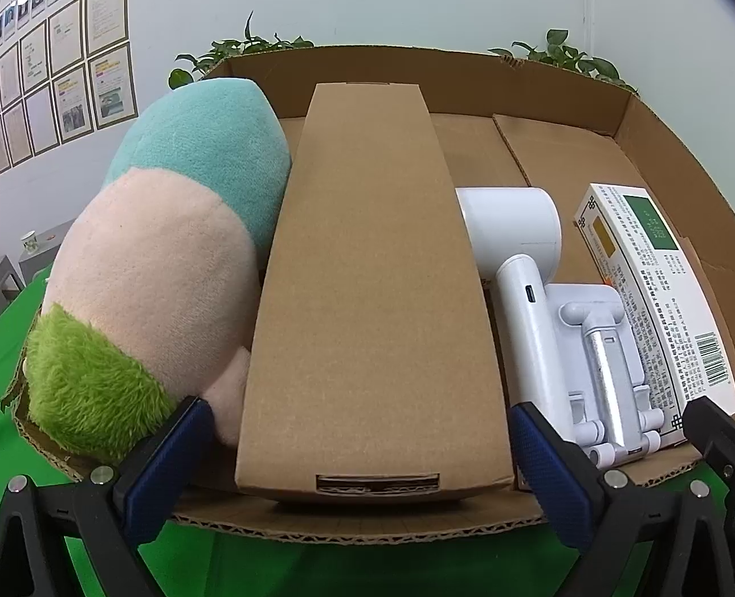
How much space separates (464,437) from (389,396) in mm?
23

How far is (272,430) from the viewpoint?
0.086 metres

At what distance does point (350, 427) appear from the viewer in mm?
87

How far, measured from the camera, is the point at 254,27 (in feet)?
2.470

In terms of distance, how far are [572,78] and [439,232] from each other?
0.287m

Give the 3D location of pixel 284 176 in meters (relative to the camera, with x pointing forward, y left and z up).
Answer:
(0.147, 0.037, 0.054)

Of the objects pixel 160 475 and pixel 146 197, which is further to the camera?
pixel 146 197

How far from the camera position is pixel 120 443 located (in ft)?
0.240

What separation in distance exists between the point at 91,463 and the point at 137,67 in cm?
125.6

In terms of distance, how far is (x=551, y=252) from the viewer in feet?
0.493

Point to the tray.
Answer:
[686, 223]

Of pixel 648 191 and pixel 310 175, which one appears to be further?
pixel 648 191

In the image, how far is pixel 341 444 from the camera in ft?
0.277

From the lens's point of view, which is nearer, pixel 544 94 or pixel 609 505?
pixel 609 505

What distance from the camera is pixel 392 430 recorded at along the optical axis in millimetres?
87

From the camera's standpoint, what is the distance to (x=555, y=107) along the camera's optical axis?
11.13 inches

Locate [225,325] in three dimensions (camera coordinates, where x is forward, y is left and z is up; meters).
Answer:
(0.107, 0.046, -0.009)

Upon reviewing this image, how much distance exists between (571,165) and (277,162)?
0.259 meters
